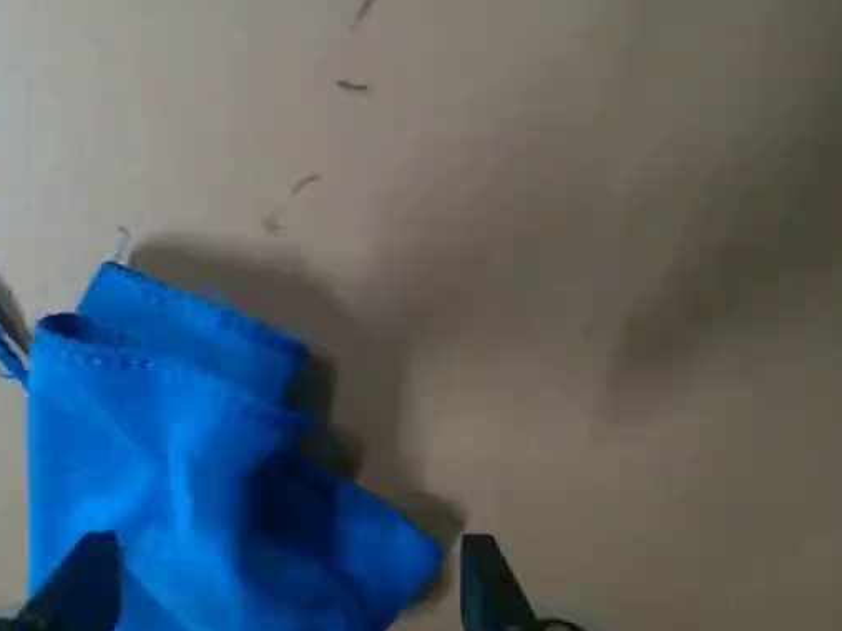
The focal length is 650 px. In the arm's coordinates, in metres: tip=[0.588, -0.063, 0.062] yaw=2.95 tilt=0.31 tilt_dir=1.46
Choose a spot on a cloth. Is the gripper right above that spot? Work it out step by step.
Cloth: at (188, 498)
Going straight down, the gripper lands at: (298, 418)
Error right in the image ~ -0.027 m
Error up in the image ~ 0.004 m
Image right, in the arm's axes = (cos(yaw), sin(yaw)) = (cos(2.95), sin(2.95)) = (-0.982, 0.190)
Image up, in the arm's axes = (-sin(yaw), cos(yaw)) = (-0.190, -0.982)
Move = error right * image right + error up * image up = -0.027 * (-0.982, 0.190) + 0.004 * (-0.190, -0.982) = (0.026, -0.009) m
New position = tip + move = (0.588, -0.063) + (0.026, -0.009) = (0.614, -0.072) m
Distance to move = sqrt(0.026**2 + (-0.009)**2) = 0.028 m
Lined up (within 0.02 m)? 0.028 >= 0.02, so no
